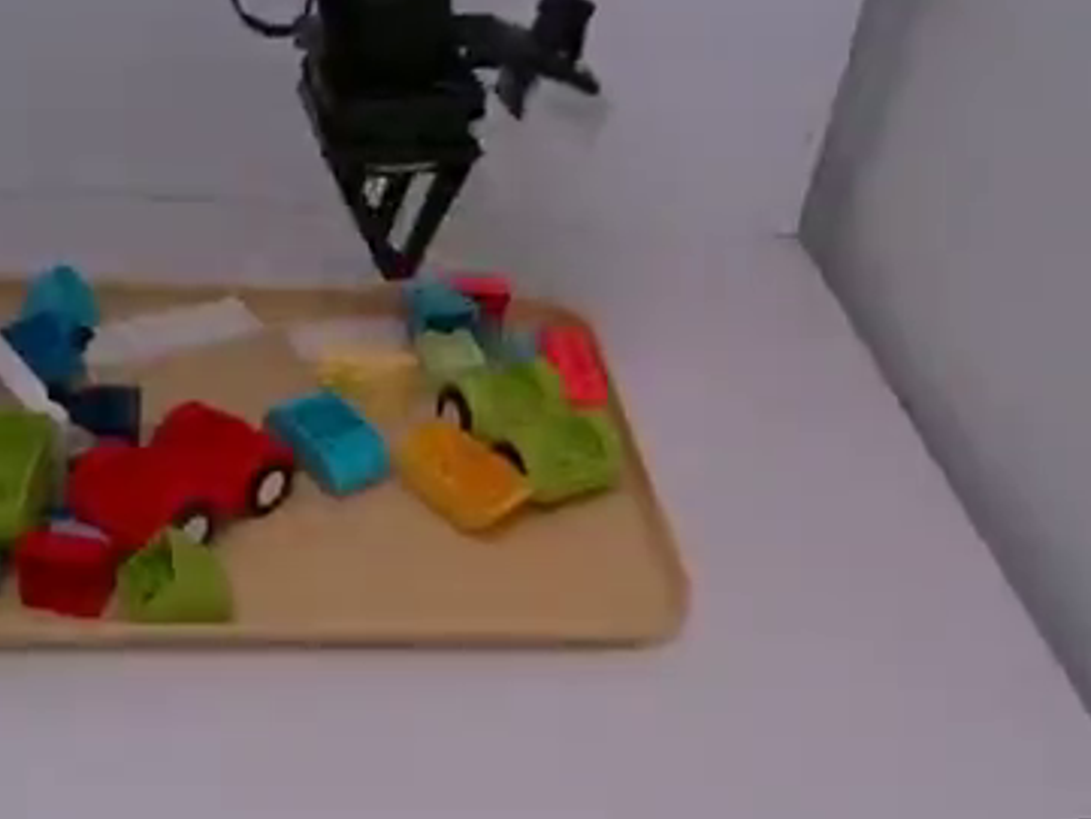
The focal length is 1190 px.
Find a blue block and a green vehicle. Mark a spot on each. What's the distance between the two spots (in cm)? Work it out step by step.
Blue block: pixel (346, 454), depth: about 55.2 cm
Green vehicle: pixel (566, 448), depth: about 56.7 cm
Offset across the image: about 10.4 cm
Depth offset = 56.7 - 55.2 = 1.5 cm
Distance = sqrt(offset across the image^2 + depth offset^2) = sqrt(10.4^2 + 1.5^2) = 10.5 cm
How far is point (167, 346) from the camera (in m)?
0.628
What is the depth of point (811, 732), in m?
0.478
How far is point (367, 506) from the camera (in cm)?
55.3
